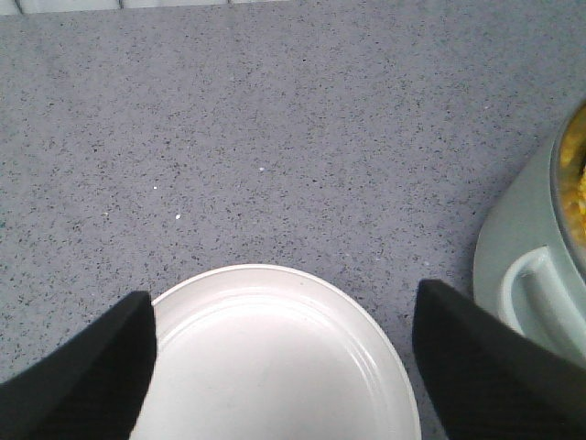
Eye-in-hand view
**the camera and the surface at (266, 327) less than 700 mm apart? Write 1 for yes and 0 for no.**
1

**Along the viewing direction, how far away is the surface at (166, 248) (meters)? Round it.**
Approximately 0.36 m

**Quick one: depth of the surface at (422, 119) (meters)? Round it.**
Approximately 0.44 m

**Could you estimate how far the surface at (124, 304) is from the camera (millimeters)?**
Approximately 106 mm

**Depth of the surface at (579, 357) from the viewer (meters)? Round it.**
Approximately 0.21 m

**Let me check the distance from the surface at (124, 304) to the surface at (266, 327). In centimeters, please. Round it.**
Approximately 22 cm

